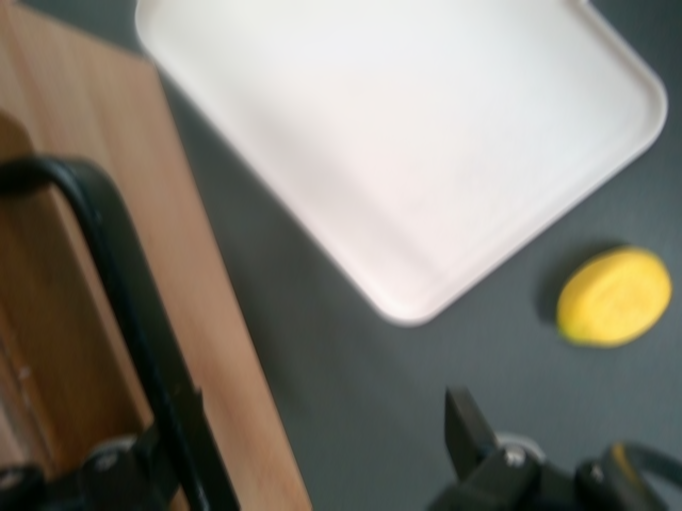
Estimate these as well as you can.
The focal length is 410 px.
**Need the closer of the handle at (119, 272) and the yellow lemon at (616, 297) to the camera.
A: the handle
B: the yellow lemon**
A

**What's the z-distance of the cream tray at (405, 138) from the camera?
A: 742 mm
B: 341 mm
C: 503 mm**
B

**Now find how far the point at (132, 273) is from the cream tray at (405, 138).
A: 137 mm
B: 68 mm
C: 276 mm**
C

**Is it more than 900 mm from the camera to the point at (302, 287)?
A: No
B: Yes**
A

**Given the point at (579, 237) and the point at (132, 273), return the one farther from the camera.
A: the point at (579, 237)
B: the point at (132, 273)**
A

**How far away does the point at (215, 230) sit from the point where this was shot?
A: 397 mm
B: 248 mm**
A

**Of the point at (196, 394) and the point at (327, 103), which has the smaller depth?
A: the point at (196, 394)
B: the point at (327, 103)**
A

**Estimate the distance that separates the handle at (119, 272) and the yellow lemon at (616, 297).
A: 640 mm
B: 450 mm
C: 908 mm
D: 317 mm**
D

